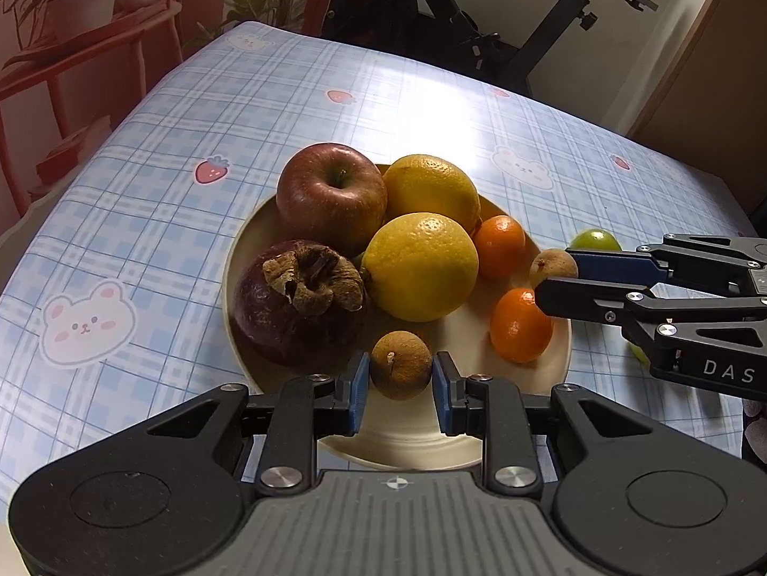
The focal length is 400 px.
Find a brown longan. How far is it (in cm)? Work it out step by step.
Location: (401, 365)
Edge pixels: (401, 330), (401, 400)
Size in pixels = 400 - 330 = 70 px
Real size ≈ 2.7 cm
Distance = focal length · real size / size in pixels = 400 · 2.7 / 70 = 15.4 cm
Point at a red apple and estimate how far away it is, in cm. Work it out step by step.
Location: (332, 198)
Edge pixels: (280, 176), (385, 216)
Size in pixels = √((385 - 280)² + (216 - 176)²) = 112 px
Real size ≈ 5.8 cm
Distance = focal length · real size / size in pixels = 400 · 5.8 / 112 = 20.7 cm
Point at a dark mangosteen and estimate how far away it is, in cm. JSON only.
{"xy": [300, 302], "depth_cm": 14.9}
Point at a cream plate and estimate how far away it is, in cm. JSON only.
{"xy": [247, 246], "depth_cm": 20.3}
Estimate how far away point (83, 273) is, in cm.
18.6
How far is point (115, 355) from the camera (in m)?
0.17
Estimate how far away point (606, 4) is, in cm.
91.9
